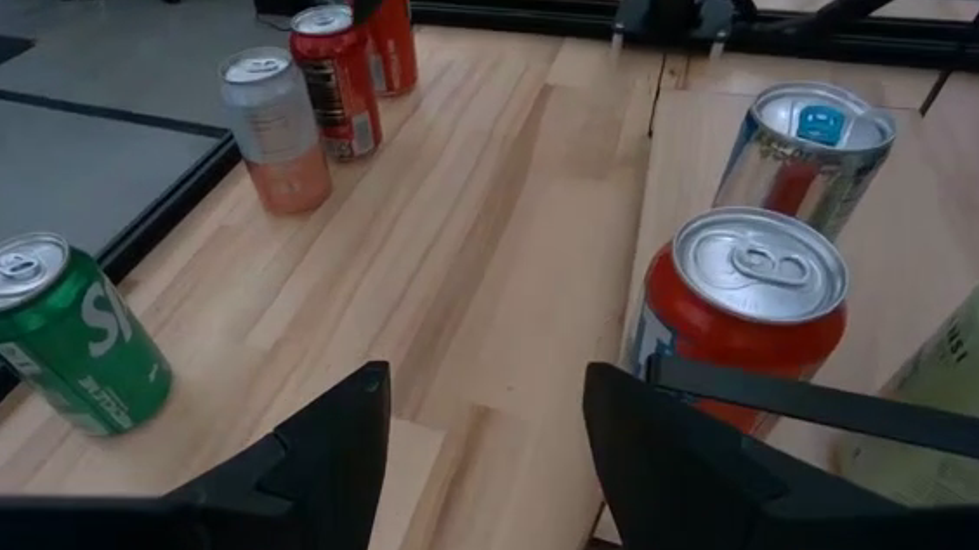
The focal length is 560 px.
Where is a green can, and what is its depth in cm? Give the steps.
Position in the image: (49, 320)
Edges: (27, 379), (110, 282)
Apparent size = sqrt((110 - 27)**2 + (379 - 282)**2) = 128 px
Physical size ~ 6.5 cm
Distance = focal length * physical size / apparent size = 560 * 6.5 / 128 = 28.4 cm
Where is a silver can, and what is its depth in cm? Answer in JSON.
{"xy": [813, 143], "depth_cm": 21.2}
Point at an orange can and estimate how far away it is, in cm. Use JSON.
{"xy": [393, 59], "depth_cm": 57.8}
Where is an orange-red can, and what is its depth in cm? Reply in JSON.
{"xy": [743, 311], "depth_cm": 17.6}
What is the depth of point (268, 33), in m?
2.712
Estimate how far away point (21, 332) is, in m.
0.271
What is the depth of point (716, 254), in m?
0.193
